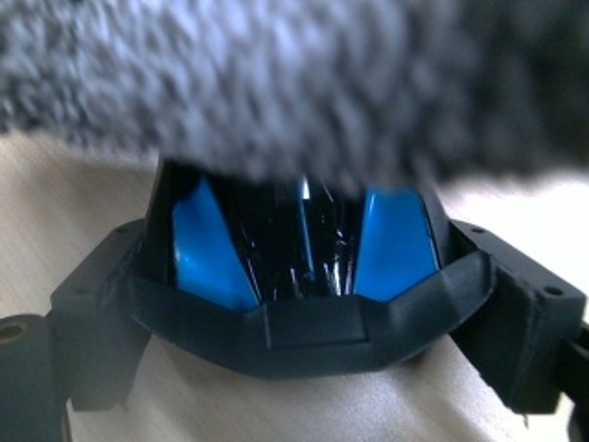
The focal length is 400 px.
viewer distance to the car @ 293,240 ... 0.070m
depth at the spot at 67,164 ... 0.122m
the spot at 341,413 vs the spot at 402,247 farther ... the spot at 341,413
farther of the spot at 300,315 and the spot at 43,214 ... the spot at 43,214
